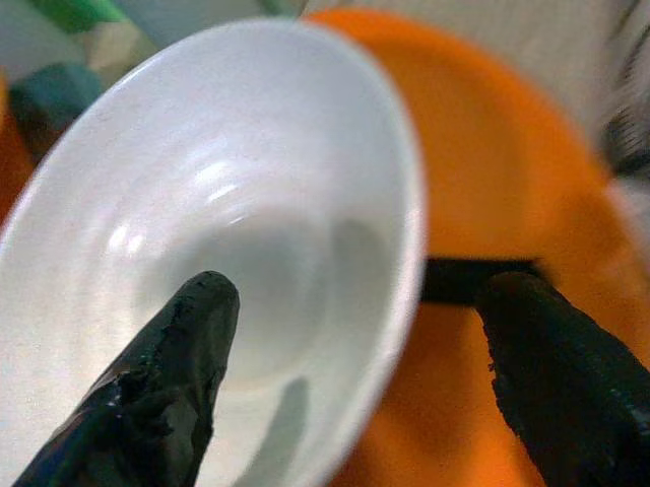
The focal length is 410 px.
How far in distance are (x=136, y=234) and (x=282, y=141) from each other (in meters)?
0.083

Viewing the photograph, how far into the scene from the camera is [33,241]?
0.563ft

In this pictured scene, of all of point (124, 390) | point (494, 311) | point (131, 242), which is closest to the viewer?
point (124, 390)

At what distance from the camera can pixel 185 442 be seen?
0.067 metres

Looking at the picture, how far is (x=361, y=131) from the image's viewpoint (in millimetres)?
130

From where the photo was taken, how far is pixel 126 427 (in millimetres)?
61

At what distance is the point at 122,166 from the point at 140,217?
0.024m

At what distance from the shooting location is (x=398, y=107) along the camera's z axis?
112 mm

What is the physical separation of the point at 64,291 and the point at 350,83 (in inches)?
5.86

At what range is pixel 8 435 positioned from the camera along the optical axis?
0.144 metres

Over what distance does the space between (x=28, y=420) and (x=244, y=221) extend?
109 millimetres

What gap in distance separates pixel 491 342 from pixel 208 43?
14.3cm

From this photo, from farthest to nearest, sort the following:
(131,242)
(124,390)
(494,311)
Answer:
(131,242) → (494,311) → (124,390)

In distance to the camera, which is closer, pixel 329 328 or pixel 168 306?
pixel 168 306

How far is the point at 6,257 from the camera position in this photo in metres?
0.165

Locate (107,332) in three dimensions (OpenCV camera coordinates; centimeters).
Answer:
(-9.7, 4.1, 18.0)

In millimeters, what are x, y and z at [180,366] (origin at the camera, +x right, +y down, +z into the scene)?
(-25, 22, 71)

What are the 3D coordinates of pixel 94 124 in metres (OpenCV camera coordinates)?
(-0.098, -0.049, 0.172)

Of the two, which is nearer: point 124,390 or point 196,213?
point 124,390

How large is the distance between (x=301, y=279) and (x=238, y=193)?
0.176 ft

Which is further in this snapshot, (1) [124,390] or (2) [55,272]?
(2) [55,272]

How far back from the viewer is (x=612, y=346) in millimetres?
67

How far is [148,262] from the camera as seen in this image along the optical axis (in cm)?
19.0
